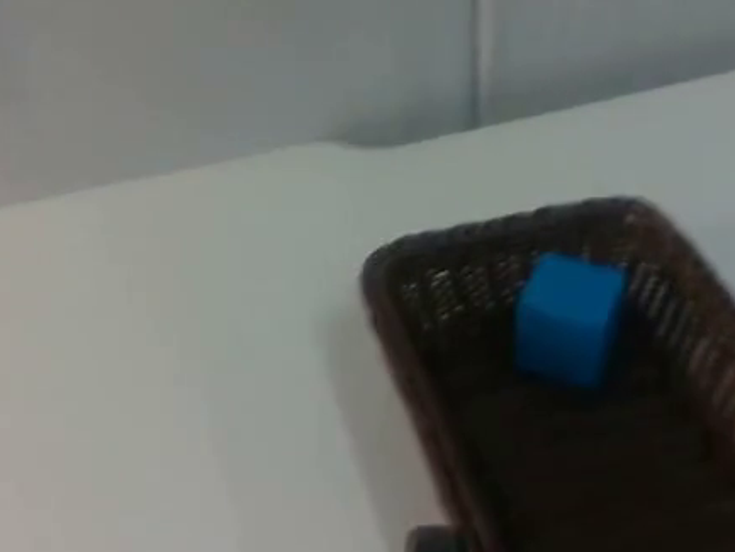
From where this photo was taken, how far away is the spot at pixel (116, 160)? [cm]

76.8 cm

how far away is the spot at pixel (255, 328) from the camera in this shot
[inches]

25.9 in

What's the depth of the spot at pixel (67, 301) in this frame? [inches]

27.0 in

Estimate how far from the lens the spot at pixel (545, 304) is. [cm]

56.3 cm

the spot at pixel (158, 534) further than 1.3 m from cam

no

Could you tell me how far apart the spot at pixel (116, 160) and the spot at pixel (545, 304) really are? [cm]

36.0 cm

